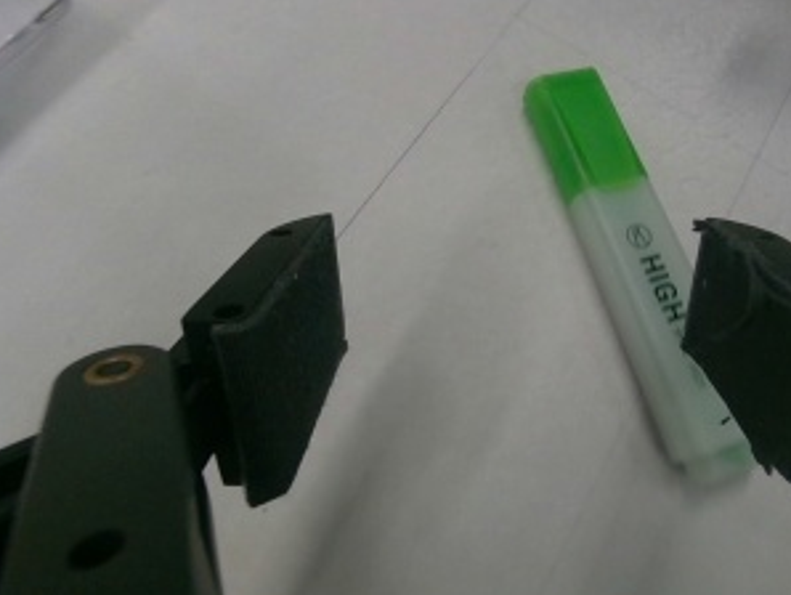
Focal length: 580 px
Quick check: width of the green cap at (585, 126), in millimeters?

Probably around 23 mm.

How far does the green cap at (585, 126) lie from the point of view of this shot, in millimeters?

Roughly 163 mm.

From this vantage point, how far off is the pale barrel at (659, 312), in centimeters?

That's 14.8 cm.

